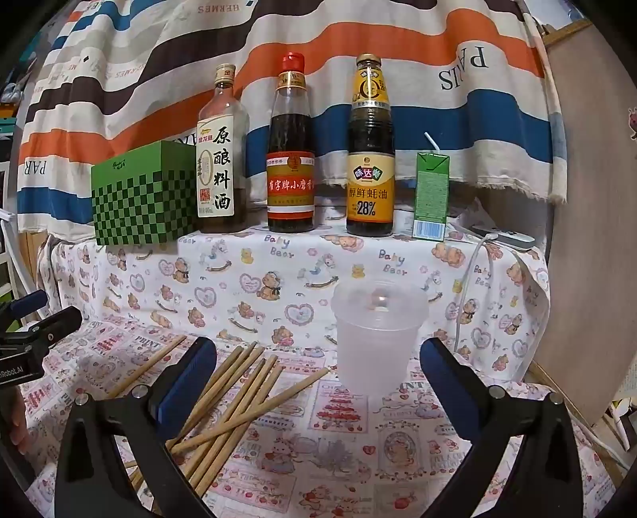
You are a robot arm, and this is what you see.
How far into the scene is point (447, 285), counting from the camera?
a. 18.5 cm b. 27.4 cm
b.

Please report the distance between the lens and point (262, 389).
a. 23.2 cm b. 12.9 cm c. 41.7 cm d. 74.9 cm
a.

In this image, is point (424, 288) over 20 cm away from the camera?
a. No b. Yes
b.

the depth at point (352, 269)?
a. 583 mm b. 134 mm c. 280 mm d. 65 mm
c.

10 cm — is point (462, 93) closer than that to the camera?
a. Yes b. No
b.

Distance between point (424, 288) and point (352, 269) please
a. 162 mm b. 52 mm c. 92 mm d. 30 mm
c.

